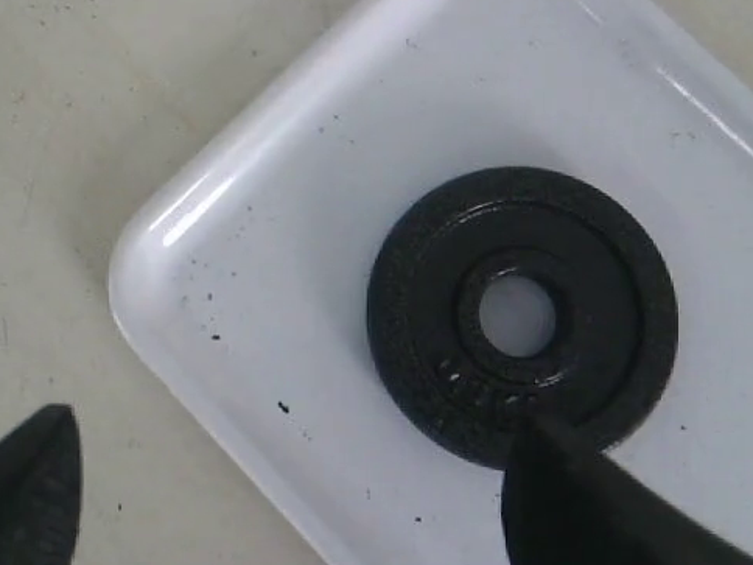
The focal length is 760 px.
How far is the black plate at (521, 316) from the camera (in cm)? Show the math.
Real span ≈ 9.1 cm
Opposite edges: (371, 340), (670, 284)
Span in the image = sqrt((670 - 371)^2 + (340 - 284)^2) = 304 px
Distance = focal length * real span / span in the image = 760 * 9.1 / 304 = 22.8 cm
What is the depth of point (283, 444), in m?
0.24
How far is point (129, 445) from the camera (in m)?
0.24
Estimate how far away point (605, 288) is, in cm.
23.2
